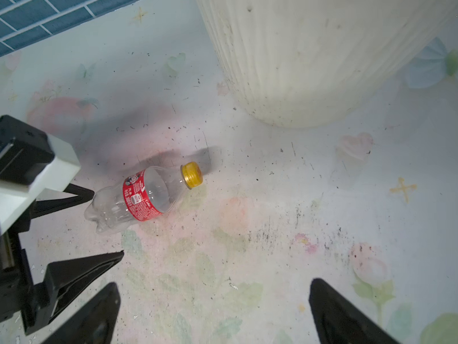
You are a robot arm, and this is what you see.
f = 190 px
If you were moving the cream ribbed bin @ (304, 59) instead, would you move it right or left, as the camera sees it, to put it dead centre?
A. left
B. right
A

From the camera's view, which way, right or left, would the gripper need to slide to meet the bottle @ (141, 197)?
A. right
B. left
B

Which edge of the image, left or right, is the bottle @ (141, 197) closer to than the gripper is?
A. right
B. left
B

